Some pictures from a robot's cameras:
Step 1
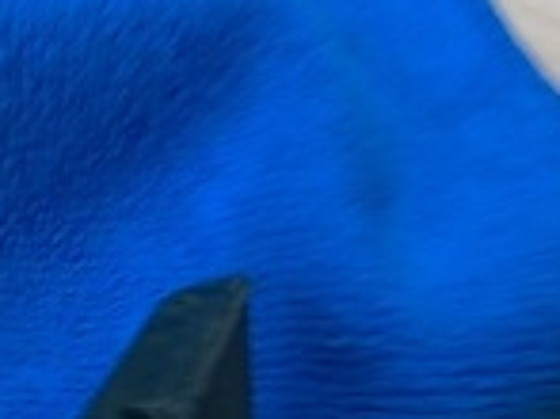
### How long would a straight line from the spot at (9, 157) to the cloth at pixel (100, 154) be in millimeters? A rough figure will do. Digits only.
15

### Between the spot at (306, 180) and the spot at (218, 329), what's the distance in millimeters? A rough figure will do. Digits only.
56

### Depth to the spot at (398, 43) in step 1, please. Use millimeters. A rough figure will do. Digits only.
176

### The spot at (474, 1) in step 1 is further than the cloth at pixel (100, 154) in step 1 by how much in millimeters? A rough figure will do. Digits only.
38

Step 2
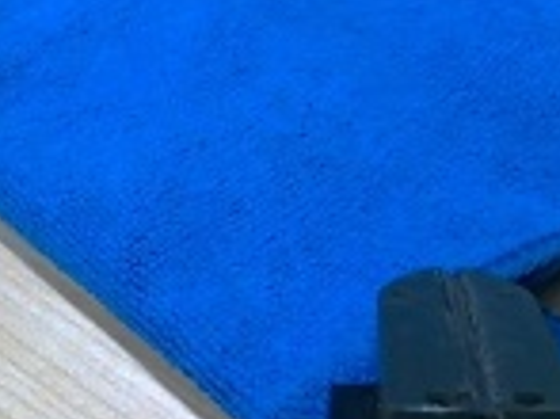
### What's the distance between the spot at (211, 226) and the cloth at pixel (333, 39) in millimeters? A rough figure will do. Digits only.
57

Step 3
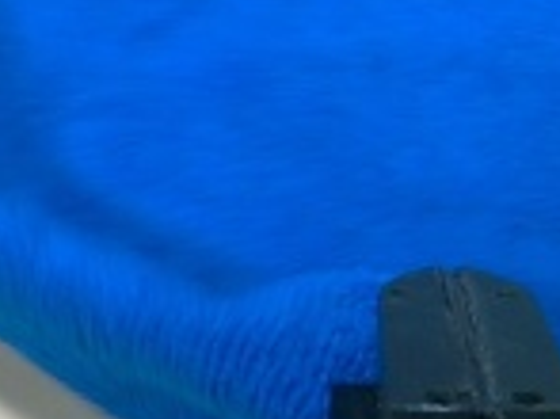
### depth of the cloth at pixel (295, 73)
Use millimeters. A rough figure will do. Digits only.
208

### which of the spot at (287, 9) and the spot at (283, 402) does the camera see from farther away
spot at (287, 9)

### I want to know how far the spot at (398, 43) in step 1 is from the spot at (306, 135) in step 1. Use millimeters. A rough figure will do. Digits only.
45

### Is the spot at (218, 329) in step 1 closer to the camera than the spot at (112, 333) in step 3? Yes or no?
yes

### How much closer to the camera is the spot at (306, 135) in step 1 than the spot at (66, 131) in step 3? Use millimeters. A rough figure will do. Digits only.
67

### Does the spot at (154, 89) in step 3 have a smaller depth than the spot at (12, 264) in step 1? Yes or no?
no

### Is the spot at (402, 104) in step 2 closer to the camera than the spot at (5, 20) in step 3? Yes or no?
yes

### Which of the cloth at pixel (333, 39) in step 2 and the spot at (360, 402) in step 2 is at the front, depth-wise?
spot at (360, 402) in step 2

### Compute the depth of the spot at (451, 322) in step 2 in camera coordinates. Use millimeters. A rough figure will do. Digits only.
94

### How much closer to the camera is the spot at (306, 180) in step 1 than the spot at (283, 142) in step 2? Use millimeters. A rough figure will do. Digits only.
36

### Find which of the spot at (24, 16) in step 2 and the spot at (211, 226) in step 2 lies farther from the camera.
spot at (24, 16) in step 2

